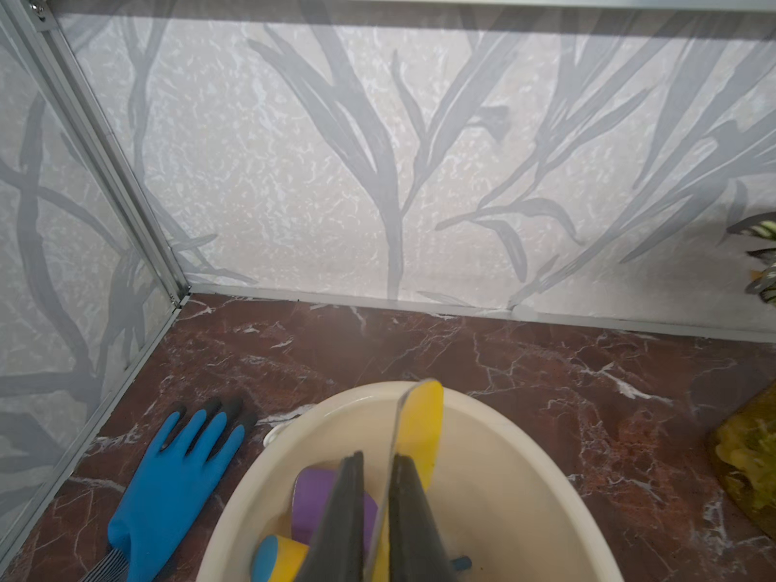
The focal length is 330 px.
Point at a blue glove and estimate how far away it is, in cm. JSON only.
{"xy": [180, 471], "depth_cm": 33.8}
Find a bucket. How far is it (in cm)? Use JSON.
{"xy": [512, 518], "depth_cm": 23.8}
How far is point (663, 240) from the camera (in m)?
0.455
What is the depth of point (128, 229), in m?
0.489
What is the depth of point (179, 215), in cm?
50.5
